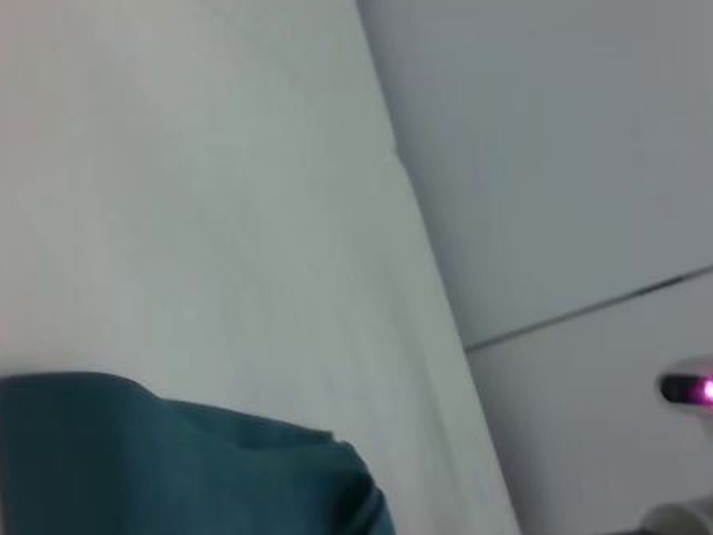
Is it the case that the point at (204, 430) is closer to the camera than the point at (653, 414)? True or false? True.
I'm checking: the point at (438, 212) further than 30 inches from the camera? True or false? True.
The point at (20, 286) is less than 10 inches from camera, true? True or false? False.
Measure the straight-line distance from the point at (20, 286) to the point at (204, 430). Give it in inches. 4.0 inches.
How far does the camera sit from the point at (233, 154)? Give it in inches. 23.1 inches.
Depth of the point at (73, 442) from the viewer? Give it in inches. 12.4 inches.
